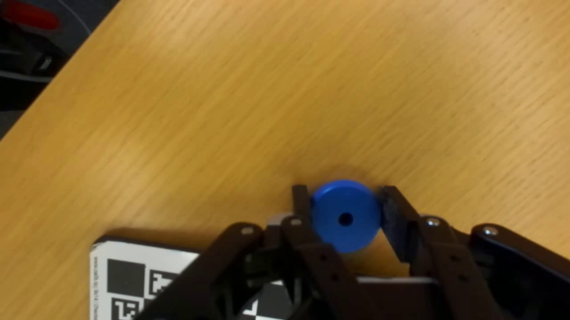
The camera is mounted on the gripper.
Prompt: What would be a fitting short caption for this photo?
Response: Robot gripper at work over a wooden surface

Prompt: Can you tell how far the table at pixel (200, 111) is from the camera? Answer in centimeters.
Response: About 16.0 centimeters from the camera.

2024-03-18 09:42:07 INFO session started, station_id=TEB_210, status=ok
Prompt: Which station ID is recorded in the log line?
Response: TEB_210

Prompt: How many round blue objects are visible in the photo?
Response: One

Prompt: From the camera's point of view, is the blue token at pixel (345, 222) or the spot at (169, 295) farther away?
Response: I'd go with the blue token at pixel (345, 222).

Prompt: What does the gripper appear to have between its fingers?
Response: A round blue object with a dark center

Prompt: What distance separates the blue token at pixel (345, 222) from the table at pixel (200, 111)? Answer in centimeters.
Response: That's roughly 9.1 centimeters.

